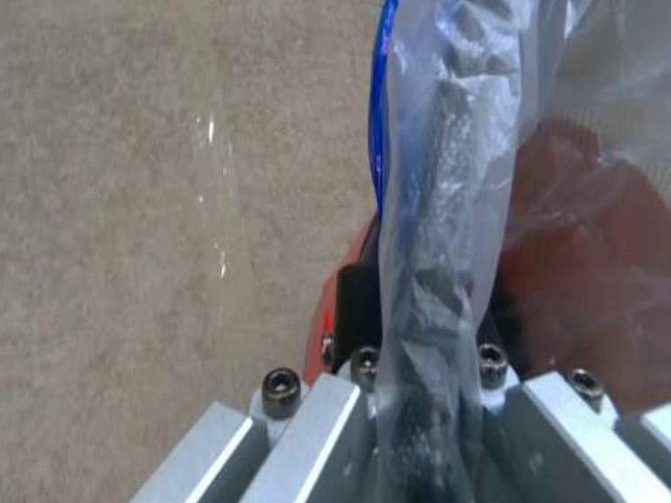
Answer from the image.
Please identify which of point column 80, row 217 and point column 156, row 68 is nearest the camera. Answer: point column 80, row 217
Let me know the depth of point column 362, row 172. Roughly is fine. Answer: 0.49 m
Camera-to-point column 216, row 362 range? Roughly is fine. Answer: 0.41 m
